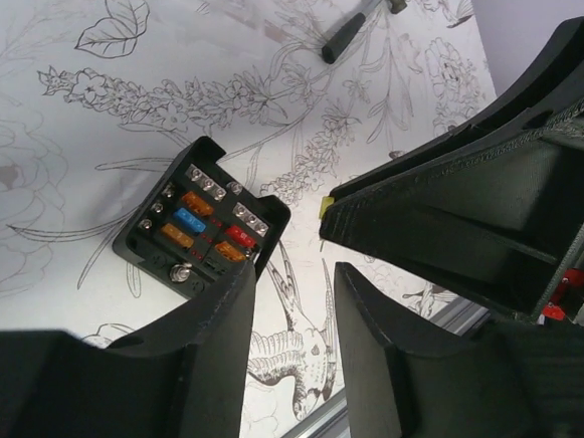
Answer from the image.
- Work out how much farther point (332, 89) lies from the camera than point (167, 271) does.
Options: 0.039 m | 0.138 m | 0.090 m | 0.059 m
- 0.138 m
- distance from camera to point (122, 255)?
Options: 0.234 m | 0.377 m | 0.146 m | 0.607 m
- 0.234 m
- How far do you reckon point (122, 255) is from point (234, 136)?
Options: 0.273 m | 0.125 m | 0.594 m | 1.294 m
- 0.125 m
